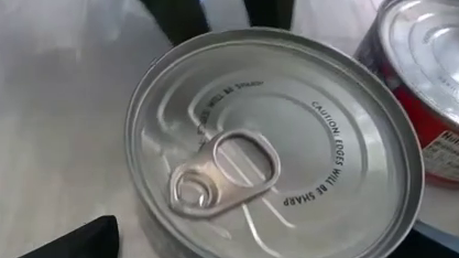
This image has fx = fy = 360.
In which direction and by how much should the end effector translate sideways to align with the blue-sided tin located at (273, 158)? Answer: Right: 2 millimeters
Using the camera on my hand, how far up or down is the blue-sided tin from where I point? Answer: Up: 27 millimeters
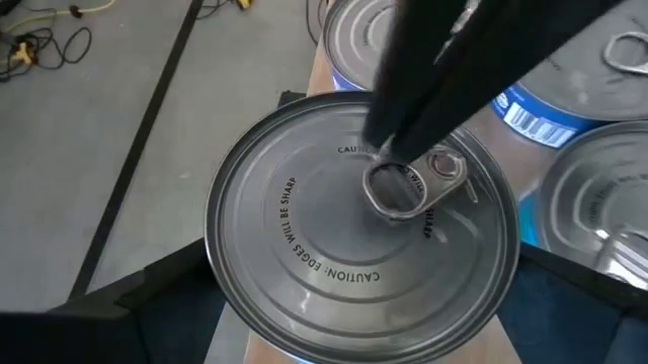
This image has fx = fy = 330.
Using the camera on my hand, how far up or down is the silver-topped tin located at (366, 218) from where I point? Answer: Up: 18 millimeters
